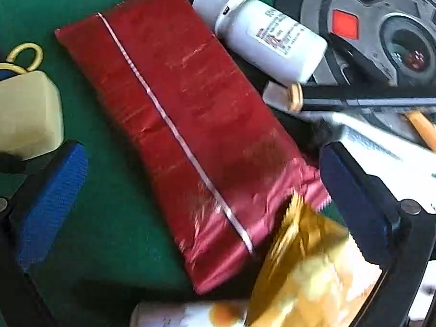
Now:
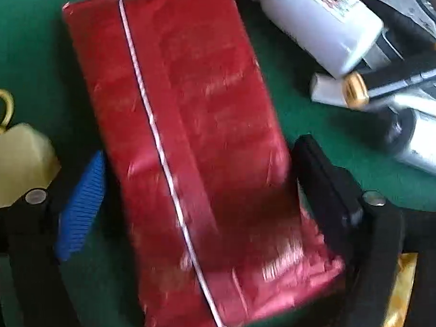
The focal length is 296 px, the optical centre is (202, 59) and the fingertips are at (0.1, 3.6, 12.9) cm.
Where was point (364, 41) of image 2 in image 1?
[310, 62]
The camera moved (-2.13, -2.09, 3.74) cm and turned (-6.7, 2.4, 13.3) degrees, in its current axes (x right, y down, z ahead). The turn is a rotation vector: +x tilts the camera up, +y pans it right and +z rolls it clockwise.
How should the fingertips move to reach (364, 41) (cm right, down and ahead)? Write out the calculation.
Same point in image 1: (310, 62)
Lens distortion: too large to triangulate
Estimated depth ≈ 11.0 cm
Right of the camera ≈ 6.8 cm
Down from the camera ≈ -0.8 cm
From the fingertips = (right, down, depth) - fingertips = (6.8, -0.8, 11.0) - (0.1, 3.6, 12.9) = (6.7, -4.4, -1.9) cm
Between the fingers? no
